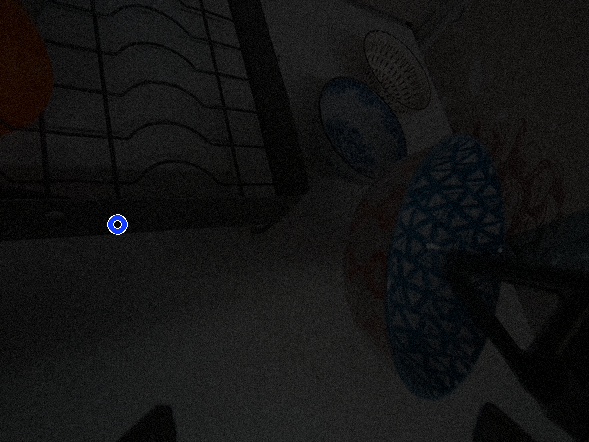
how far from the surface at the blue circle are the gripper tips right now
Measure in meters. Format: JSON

{"estimate_m": 0.176}

